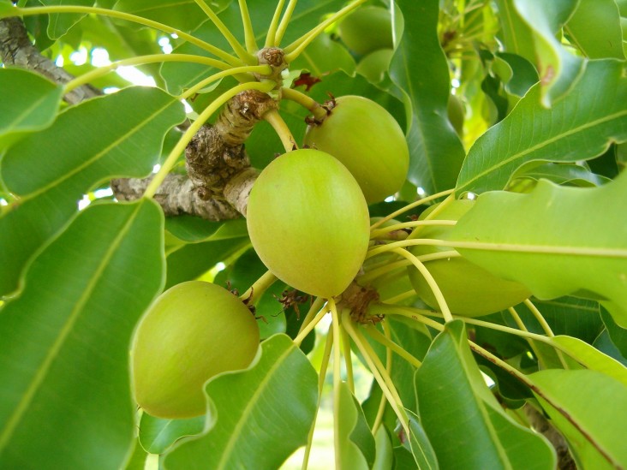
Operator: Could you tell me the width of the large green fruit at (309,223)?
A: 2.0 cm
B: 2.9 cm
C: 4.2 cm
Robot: C
